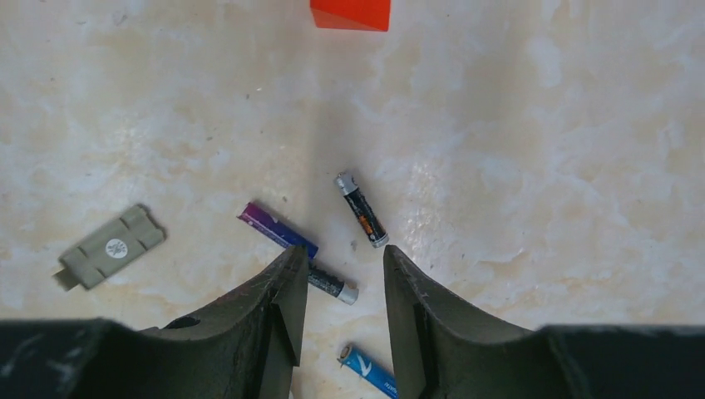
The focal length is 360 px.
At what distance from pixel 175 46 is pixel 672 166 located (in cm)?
26.4

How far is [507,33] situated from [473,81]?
0.090 feet

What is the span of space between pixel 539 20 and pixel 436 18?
0.050 metres

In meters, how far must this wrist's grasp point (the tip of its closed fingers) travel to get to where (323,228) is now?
0.046

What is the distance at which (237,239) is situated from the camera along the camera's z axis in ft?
0.635

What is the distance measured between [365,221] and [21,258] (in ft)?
0.615

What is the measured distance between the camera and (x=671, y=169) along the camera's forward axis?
0.627ft

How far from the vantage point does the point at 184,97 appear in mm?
176

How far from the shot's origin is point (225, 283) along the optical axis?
199 mm

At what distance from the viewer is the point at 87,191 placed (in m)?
0.185

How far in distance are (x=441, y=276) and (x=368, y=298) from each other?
0.139ft

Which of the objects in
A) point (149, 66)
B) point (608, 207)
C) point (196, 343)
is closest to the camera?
point (196, 343)

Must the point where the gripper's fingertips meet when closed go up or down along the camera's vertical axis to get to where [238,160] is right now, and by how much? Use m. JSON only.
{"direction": "up", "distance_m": 0.041}

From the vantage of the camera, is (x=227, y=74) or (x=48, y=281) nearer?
(x=227, y=74)

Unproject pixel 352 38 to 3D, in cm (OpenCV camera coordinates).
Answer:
(0.0, -7.8, 17.2)

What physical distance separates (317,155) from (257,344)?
126 mm

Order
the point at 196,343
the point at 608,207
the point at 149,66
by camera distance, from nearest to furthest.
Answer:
the point at 196,343 → the point at 149,66 → the point at 608,207

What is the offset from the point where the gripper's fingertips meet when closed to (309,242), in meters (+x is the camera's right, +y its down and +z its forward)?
(-0.019, 0.001, 0.041)

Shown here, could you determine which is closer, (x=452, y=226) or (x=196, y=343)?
(x=196, y=343)

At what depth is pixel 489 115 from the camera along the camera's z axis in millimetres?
182

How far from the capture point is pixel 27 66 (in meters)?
0.171

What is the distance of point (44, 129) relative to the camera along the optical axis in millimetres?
178

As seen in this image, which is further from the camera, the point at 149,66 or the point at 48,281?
the point at 48,281

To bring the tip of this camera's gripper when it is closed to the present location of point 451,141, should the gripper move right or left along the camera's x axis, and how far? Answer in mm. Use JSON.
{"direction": "right", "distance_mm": 54}

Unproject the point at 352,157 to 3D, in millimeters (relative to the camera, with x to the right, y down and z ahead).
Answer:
(0, -23, 185)

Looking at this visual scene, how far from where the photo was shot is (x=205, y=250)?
19.4 centimetres

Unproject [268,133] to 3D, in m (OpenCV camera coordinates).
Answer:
(-0.042, -0.035, 0.181)
